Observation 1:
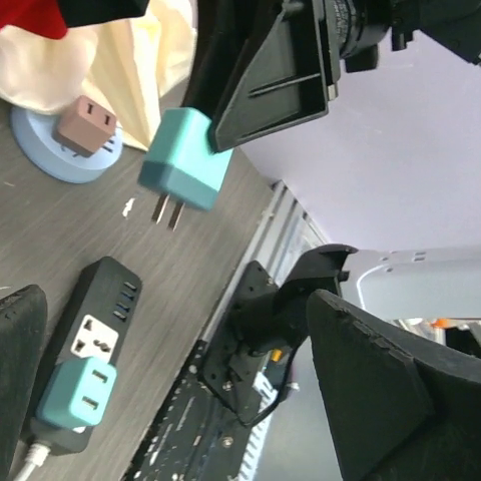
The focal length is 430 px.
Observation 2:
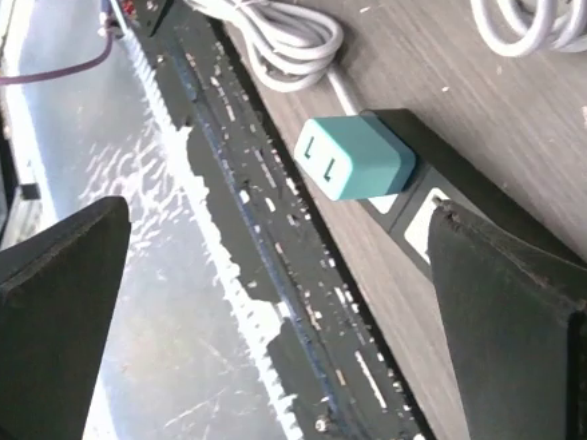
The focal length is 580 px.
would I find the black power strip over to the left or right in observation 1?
left
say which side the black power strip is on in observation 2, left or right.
right
